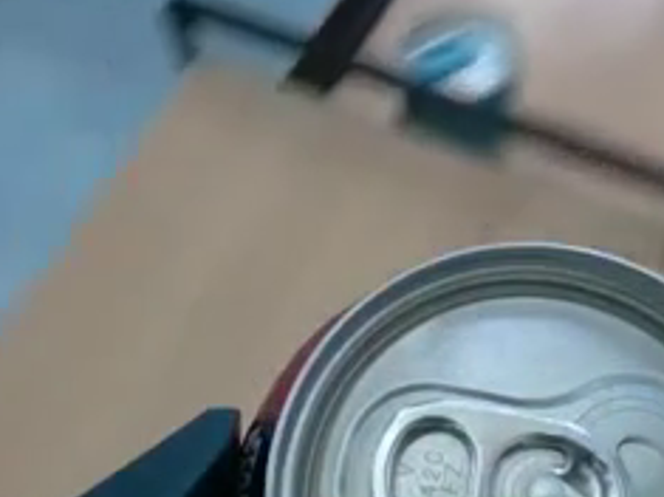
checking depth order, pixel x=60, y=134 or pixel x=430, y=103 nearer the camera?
pixel x=430, y=103
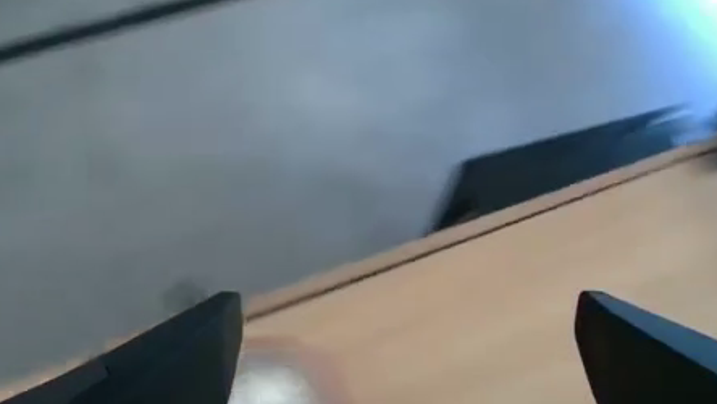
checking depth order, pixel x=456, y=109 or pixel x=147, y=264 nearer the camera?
pixel x=147, y=264
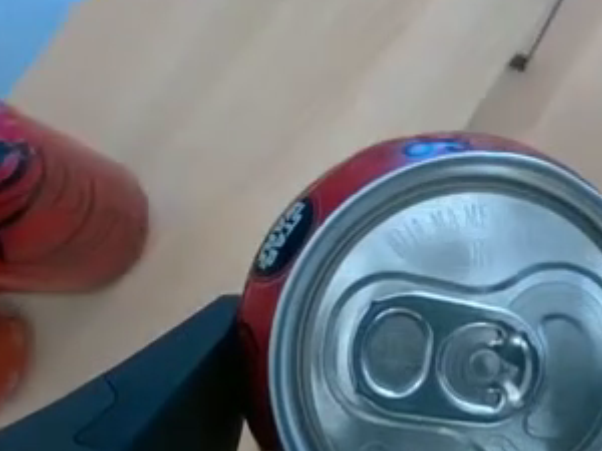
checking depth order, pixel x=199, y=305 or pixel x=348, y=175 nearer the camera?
pixel x=348, y=175
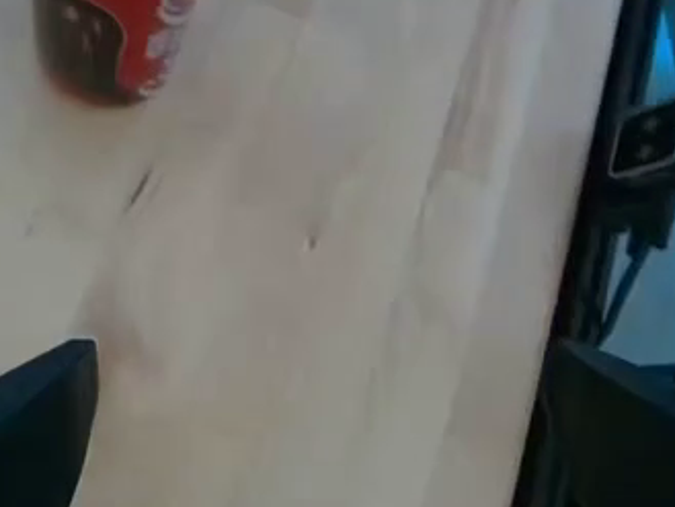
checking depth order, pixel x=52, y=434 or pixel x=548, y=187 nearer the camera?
pixel x=52, y=434
